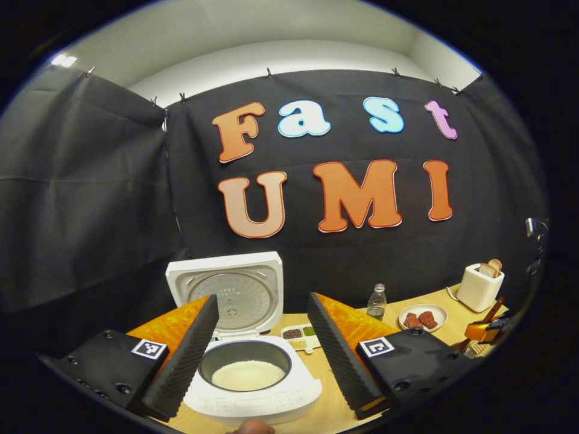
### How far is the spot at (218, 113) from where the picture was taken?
851 millimetres

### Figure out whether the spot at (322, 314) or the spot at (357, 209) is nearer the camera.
The spot at (322, 314)

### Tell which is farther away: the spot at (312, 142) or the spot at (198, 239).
The spot at (198, 239)

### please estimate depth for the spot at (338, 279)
777 millimetres

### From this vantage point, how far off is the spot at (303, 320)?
684 millimetres

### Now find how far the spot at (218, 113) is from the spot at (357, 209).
888 millimetres

